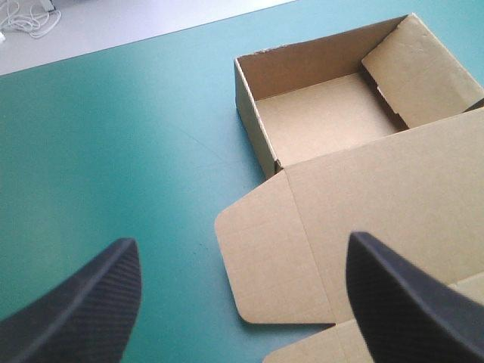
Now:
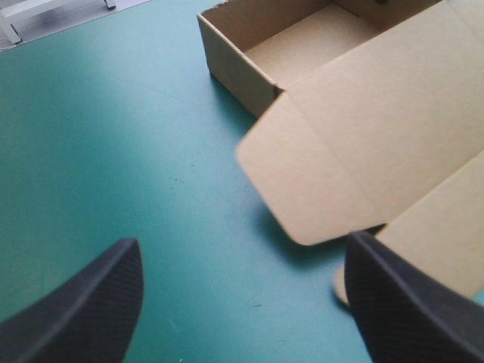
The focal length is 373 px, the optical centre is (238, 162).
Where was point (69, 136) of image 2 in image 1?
[100, 179]
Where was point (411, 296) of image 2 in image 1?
on the gripper
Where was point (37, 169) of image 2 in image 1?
[66, 212]
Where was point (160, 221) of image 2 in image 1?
[181, 292]
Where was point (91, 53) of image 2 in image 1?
[129, 84]
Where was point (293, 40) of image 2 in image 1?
[334, 102]
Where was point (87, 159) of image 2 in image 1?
[115, 209]
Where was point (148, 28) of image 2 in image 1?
[188, 64]
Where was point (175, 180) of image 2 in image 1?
[200, 247]
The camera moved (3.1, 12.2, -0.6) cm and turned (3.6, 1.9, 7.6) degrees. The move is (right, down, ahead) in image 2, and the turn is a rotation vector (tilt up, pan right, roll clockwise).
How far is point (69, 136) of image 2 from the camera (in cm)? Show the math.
Match in image 1: (100, 179)
Lens distortion: small
Without the rotation = (100, 179) rotated by (-3.6, -1.9, -7.6) degrees = (90, 222)
Parallax in y = 222 - 136 = 86 px
Pixels from centre = 222 - 162 = 60 px
Depth = (focal length * move down - pixels from centre * move ahead) / parallax = (373 * 12.2 - 60 * (-0.6)) / 86 = (4550.6 - (-36)) / 86 = 4586.6 / 86 = 53.3 cm
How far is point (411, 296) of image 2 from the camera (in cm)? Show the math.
Match in image 1: it moves with the camera, so can't triangulate
Estimated depth ≈ 7.9 cm
